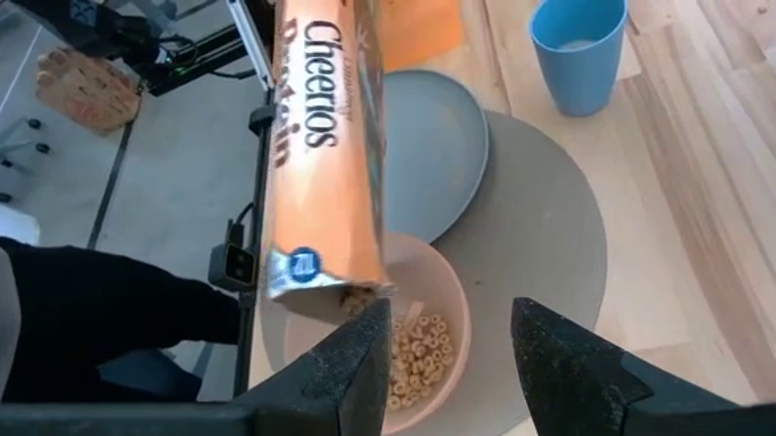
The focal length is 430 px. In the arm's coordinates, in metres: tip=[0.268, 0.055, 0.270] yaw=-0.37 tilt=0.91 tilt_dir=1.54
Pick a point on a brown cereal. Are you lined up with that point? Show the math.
Brown cereal: at (418, 349)
Spot straight below the gripper: (565, 413)
Gap right in the picture ≈ -0.117 m
Gap up in the picture ≈ 0.055 m
Picture right, in the arm's axes = (cos(yaw), sin(yaw)) = (cos(-0.37), sin(-0.37)) = (0.932, -0.362)
Picture up, in the arm's axes = (-sin(yaw), cos(yaw)) = (0.362, 0.932)
Move = gap right · picture right + gap up · picture up = -0.117 · (0.932, -0.362) + 0.055 · (0.362, 0.932) = (-0.089, 0.094) m
Goal = tip + move = (0.268, 0.055) + (-0.089, 0.094) = (0.179, 0.149) m
Length of the move = √((-0.089)² + 0.094²) = 0.129 m
Lined up (within 0.02 m)? 0.129 ≥ 0.02, so no
